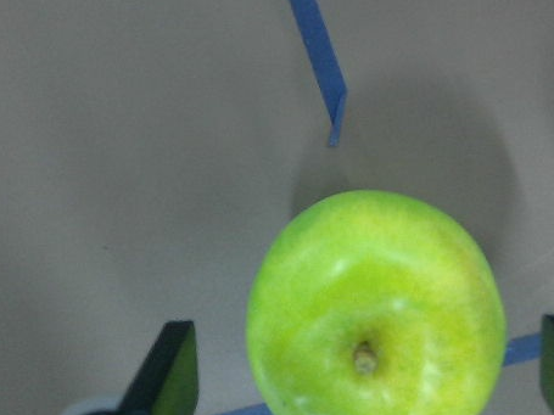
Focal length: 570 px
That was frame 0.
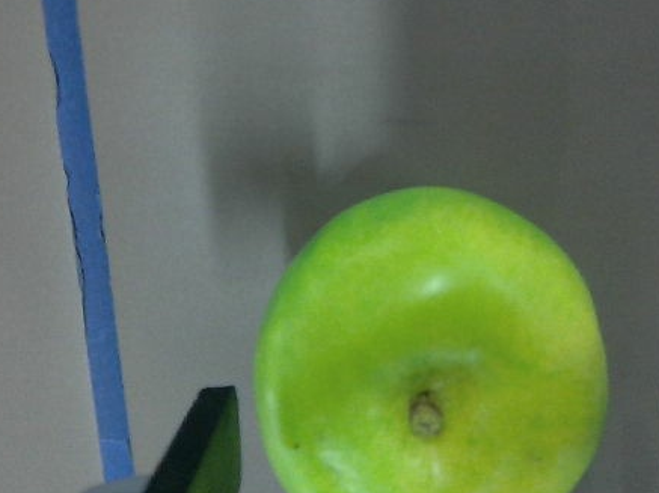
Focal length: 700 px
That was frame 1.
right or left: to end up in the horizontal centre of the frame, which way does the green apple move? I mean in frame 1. left
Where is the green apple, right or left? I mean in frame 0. right
